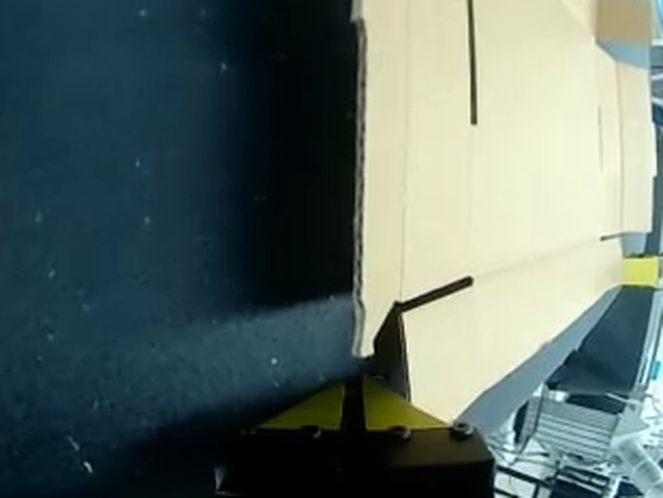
Which one is less deep in the scene, point <120, 471> or point <413, 193>?
Point <120, 471>.
400 mm: is point <569, 206> farther than that from the camera?
No.
How far away from the viewer does point <270, 428> sit?
~80 mm.
In terms of distance to the camera, which is greater: point <356, 58> or point <525, 481>?
Point <525, 481>.
distance camera point <187, 310>
~71 mm.
Measure the straight-line distance from point <270, 428> to point <525, 481>.
~2348 mm.
